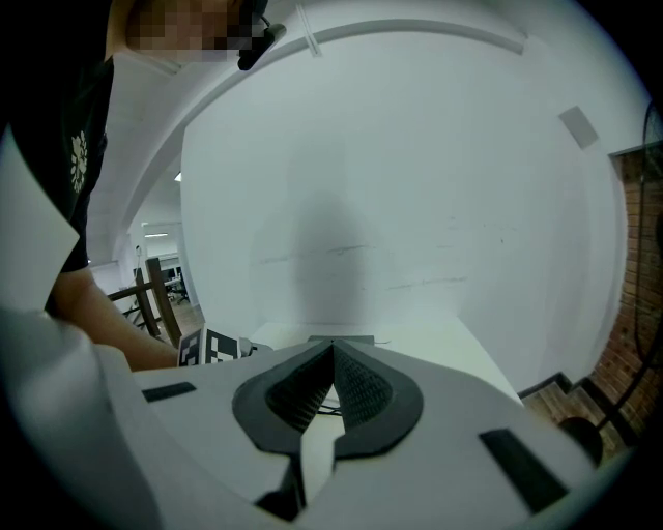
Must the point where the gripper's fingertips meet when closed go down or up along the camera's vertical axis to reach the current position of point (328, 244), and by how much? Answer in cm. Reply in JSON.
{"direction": "up", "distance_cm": 11.8}

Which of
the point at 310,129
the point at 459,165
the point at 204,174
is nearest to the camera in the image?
the point at 459,165

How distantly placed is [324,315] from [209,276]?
0.705 meters

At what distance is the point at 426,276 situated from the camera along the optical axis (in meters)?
0.479

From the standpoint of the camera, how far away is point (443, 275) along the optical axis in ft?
1.518

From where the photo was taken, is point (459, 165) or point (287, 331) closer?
point (459, 165)

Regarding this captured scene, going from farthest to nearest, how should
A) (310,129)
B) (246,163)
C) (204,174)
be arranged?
(204,174) → (246,163) → (310,129)

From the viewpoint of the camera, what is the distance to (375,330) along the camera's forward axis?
505 mm

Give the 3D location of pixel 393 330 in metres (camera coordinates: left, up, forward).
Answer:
(-0.198, -0.227, 0.484)

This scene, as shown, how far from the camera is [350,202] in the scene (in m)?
0.499

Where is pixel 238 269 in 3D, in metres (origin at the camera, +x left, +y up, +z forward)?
(0.455, -0.030, 0.678)

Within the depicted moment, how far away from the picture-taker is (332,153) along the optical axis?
48.2cm

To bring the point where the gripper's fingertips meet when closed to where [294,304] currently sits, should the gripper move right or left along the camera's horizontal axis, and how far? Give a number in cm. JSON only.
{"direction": "left", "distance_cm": 15.7}

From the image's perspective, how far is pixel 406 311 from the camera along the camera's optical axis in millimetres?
513

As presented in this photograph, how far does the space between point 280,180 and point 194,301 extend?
13.874 ft

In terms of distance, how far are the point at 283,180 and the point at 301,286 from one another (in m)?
0.417

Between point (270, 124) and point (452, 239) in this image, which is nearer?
point (452, 239)

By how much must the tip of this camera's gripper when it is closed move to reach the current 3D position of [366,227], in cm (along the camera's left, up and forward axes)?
(-11.2, 17.2, 39.5)

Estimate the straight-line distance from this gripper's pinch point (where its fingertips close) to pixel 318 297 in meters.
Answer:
0.493

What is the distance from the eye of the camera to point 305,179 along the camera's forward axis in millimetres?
523

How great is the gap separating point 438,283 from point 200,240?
1.165 meters

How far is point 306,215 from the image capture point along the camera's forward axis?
21.52 inches

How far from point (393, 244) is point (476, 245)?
29.2 cm

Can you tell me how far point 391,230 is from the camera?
1.585 feet

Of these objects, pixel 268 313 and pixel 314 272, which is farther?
pixel 268 313

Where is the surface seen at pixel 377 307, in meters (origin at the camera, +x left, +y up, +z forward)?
(-0.155, -0.160, 0.537)

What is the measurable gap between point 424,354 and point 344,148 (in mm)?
683
